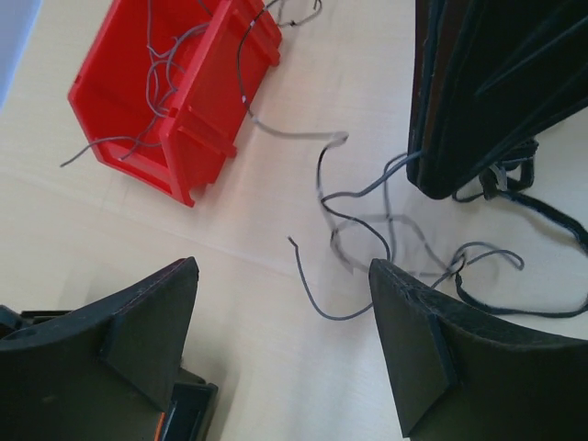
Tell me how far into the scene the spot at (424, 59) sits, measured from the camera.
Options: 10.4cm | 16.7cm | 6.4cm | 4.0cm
10.4cm
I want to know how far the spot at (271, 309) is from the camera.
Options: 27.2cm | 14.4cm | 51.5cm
27.2cm
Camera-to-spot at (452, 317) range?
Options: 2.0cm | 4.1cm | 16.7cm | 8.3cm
8.3cm
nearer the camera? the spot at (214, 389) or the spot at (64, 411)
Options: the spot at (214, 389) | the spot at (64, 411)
the spot at (64, 411)
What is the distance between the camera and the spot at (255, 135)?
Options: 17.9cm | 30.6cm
30.6cm
